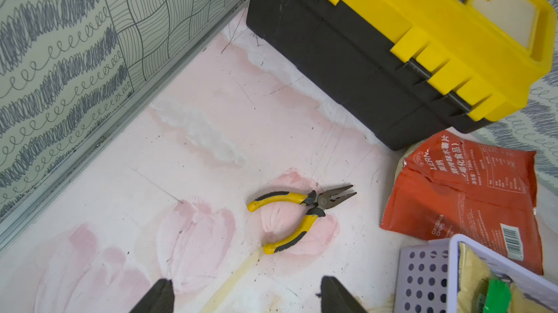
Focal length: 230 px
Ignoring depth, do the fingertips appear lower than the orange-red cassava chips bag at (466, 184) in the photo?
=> Yep.
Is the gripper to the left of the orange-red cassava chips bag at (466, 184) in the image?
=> yep
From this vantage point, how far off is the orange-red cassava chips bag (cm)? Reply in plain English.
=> The depth is 37 centimetres.
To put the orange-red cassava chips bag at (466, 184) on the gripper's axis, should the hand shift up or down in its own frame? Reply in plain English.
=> The gripper should go down.
